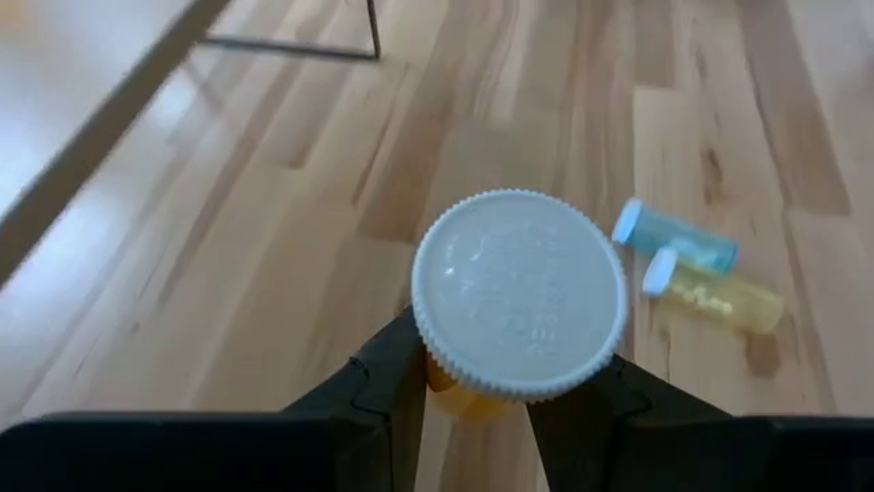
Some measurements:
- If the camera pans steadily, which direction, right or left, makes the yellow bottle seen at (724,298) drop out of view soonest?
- Left
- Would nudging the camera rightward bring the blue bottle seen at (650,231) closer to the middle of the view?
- Yes
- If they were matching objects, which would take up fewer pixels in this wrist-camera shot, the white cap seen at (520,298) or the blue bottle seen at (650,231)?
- The blue bottle
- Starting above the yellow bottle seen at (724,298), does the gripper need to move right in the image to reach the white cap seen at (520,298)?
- No
